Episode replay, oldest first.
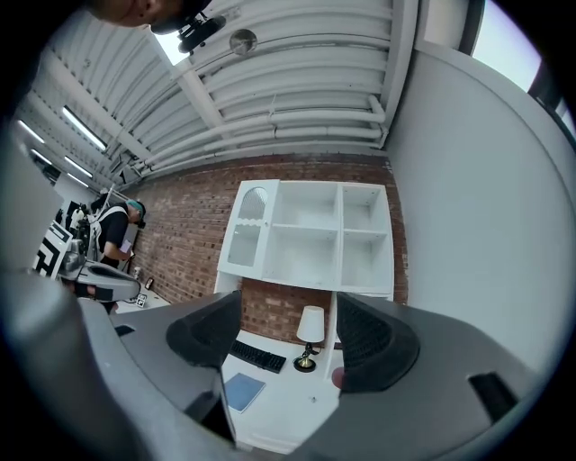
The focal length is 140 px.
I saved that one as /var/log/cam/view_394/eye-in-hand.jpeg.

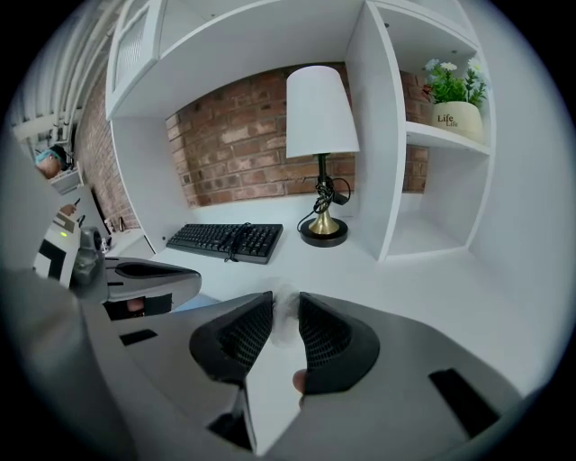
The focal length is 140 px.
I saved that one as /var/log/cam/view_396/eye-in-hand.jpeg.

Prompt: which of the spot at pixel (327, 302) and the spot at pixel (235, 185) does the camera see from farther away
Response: The spot at pixel (235, 185)

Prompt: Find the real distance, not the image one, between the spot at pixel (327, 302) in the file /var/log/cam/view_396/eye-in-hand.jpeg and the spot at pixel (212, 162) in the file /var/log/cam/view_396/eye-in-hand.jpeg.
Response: 63.1 cm

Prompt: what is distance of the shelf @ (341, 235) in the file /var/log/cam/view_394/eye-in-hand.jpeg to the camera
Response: 71.1 cm

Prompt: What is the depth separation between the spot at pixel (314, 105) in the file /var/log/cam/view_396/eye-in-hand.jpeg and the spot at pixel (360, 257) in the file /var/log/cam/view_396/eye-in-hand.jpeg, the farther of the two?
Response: 9.0 cm

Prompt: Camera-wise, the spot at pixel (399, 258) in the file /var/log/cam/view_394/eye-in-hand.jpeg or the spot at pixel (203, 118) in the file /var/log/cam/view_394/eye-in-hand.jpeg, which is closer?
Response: The spot at pixel (399, 258) in the file /var/log/cam/view_394/eye-in-hand.jpeg

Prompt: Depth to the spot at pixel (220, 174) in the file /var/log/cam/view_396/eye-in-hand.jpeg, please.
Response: 52.1 cm

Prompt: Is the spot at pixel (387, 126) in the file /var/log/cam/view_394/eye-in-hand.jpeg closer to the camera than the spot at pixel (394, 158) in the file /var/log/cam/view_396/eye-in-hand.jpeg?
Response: No

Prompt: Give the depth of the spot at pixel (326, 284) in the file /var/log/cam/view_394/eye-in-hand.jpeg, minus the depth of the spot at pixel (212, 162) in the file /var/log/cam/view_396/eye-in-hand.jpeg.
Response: 35.8 cm

